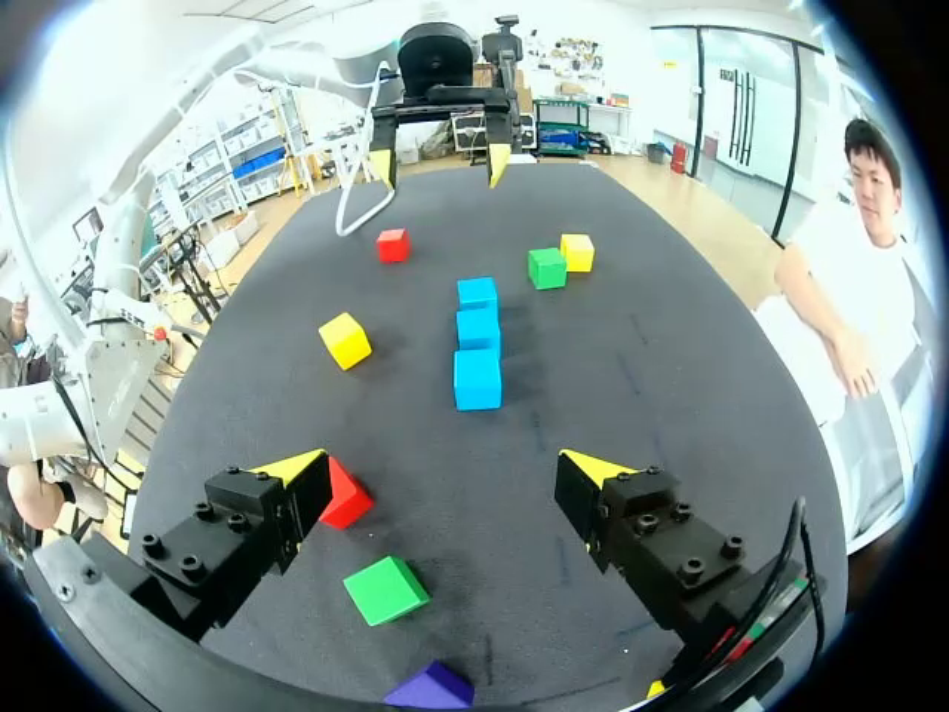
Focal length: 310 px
1. To increase the gap between the red cube seen at (393,241) and the green cube seen at (544,263) by moving only the red cube seen at (393,241), do I sweep it right or left in the image?
left
2. If this picture were rotated 180 degrees, would the green cube seen at (544,263) end up to the right or left of the red cube seen at (393,241)?
left
3. If someone said the blue cube seen at (476,367) is nearer the camera than the red cube seen at (393,241), would they be right or wrong?
right
